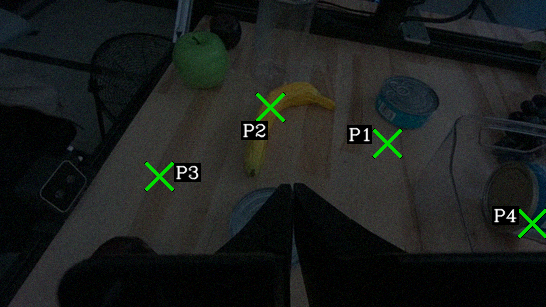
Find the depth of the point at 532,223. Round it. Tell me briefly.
About 27 centimeters from the camera.
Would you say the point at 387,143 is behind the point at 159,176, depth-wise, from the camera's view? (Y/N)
Y
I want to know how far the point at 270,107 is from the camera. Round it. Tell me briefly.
It's 37 centimeters away.
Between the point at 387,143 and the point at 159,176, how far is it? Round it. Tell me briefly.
Around 31 centimeters, point to point.
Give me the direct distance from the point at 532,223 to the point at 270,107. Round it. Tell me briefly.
My estimate is 30 centimeters.
